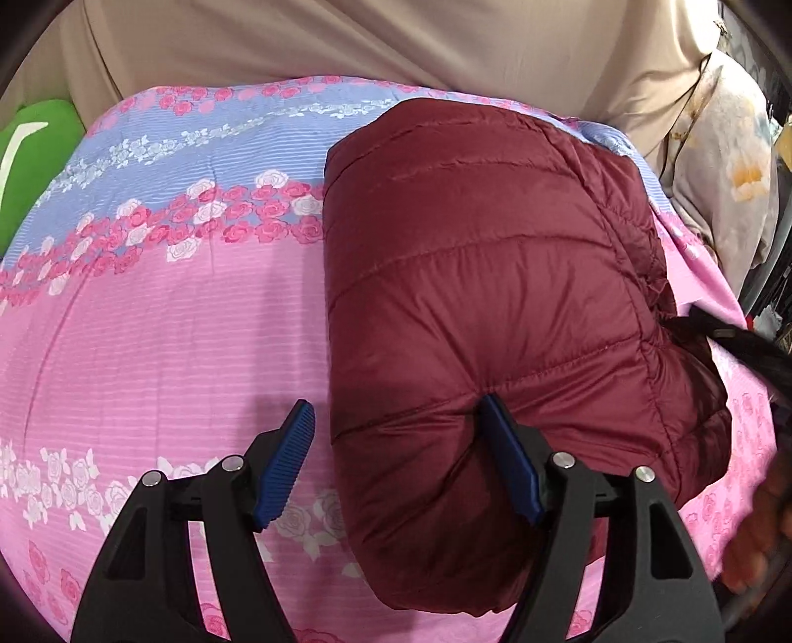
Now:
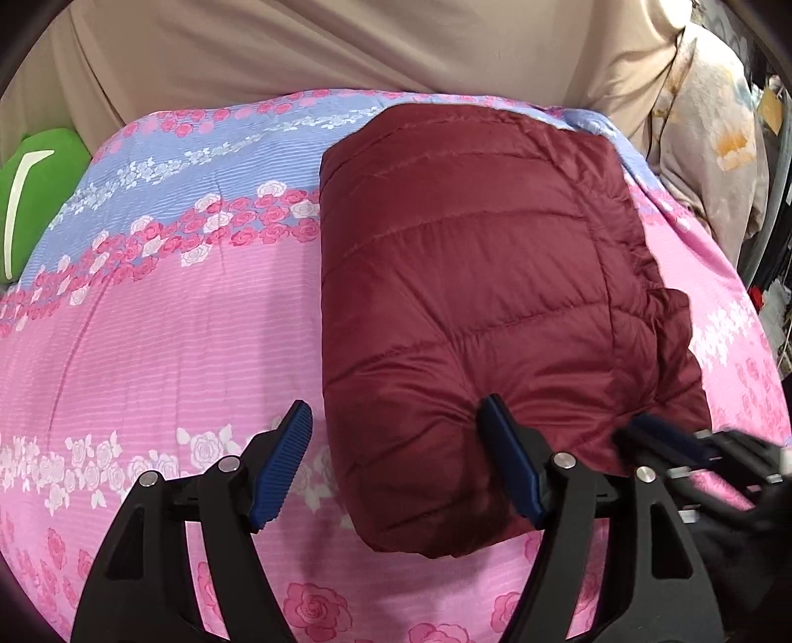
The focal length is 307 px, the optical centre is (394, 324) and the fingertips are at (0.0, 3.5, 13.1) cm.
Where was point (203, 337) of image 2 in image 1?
[186, 349]
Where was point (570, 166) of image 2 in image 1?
[598, 187]
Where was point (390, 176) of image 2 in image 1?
[411, 180]
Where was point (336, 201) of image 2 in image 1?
[347, 204]
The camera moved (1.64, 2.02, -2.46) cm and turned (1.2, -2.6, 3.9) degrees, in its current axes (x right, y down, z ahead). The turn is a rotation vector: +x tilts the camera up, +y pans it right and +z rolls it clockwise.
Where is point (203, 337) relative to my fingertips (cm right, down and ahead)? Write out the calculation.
In image 1: (186, 349)
Lens distortion: too large to triangulate
Estimated depth ≈ 20.2 cm
Right of the camera ≈ -14.7 cm
Down from the camera ≈ 0.9 cm
From the fingertips = (right, down, depth) - fingertips = (-14.7, 0.9, 20.2) - (0.0, 3.5, 13.1) = (-14.7, -2.6, 7.1) cm
Between the fingers? no
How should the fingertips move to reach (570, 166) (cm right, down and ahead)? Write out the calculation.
In image 1: (598, 187)
Lens distortion: too large to triangulate
Estimated depth ≈ 17.6 cm
Right of the camera ≈ 13.0 cm
Down from the camera ≈ -11.7 cm
From the fingertips = (right, down, depth) - fingertips = (13.0, -11.7, 17.6) - (0.0, 3.5, 13.1) = (13.0, -15.2, 4.5) cm
Between the fingers? no
